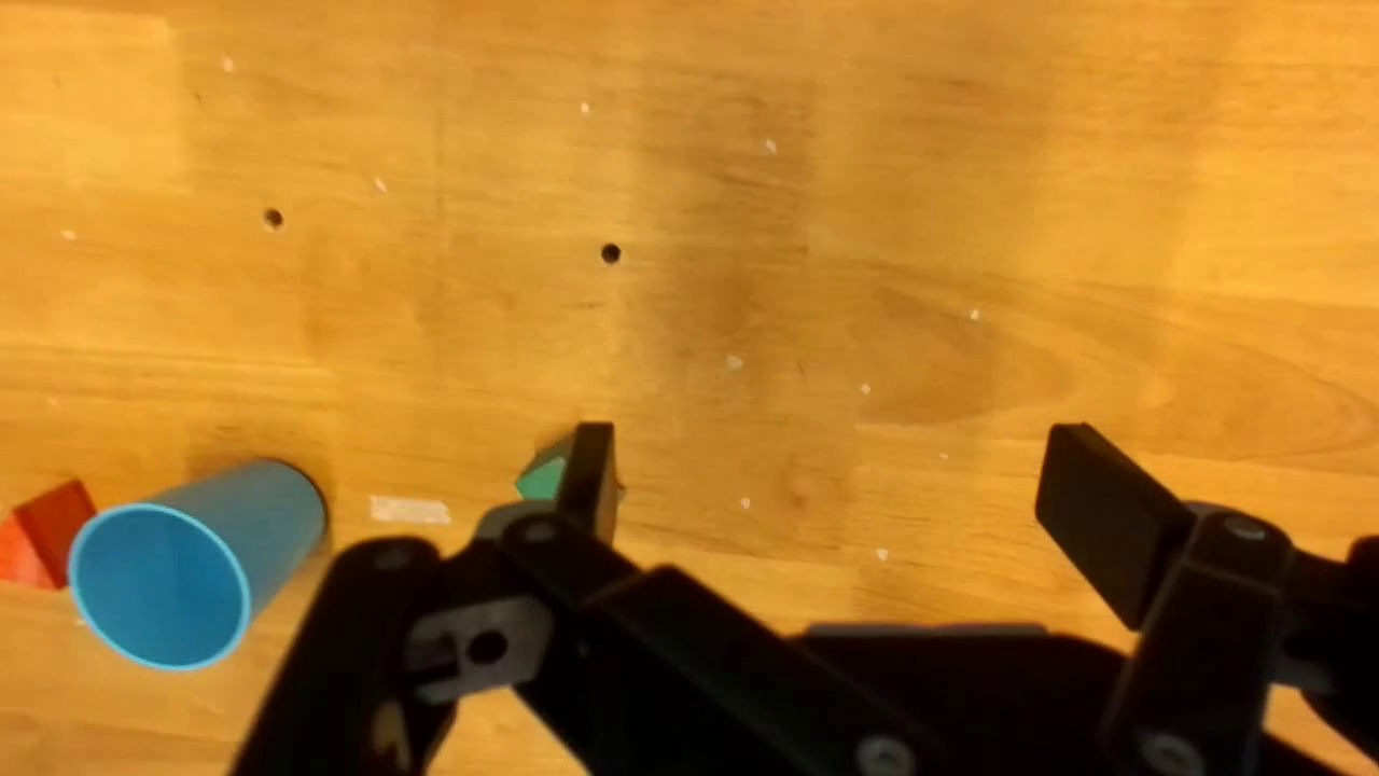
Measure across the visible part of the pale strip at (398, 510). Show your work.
True size ~ 4.1 cm
Endpoints: (369, 508), (448, 514)
Apparent size = sqrt((448 - 369)**2 + (514 - 508)**2) = 79 px
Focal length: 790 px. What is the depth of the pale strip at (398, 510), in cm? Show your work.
Depth = focal length * true size / apparent size = 790 * 4.1 / 79 = 41.0 cm
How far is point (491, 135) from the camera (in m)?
0.353
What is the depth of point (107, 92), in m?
0.363
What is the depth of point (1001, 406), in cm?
36.5
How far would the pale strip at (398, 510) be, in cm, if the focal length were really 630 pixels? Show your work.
Depth = focal length * true size / apparent size = 630 * 4.1 / 79 = 32.7 cm
